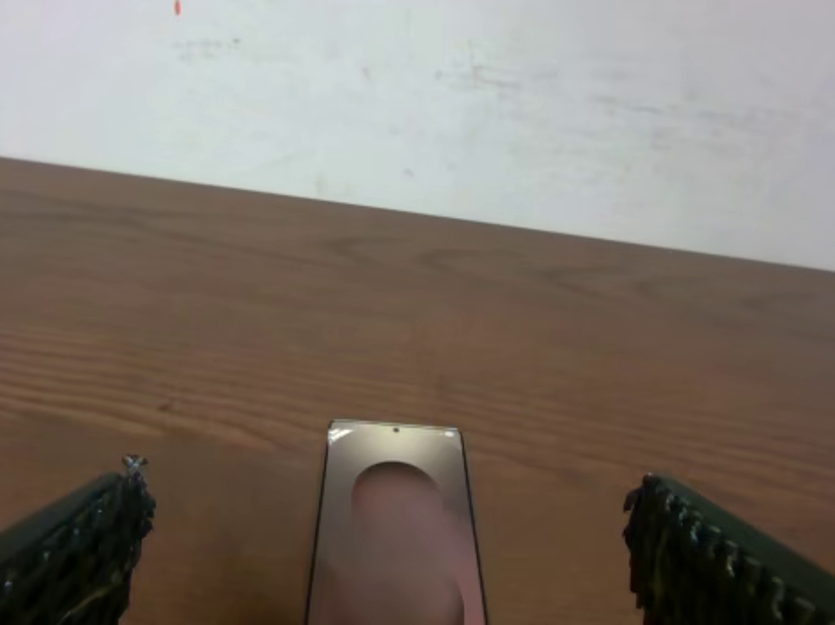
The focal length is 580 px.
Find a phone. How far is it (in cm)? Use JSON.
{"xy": [395, 573], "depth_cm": 26.4}
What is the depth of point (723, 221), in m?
0.622
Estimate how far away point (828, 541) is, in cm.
31.3
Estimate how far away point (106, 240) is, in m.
0.484
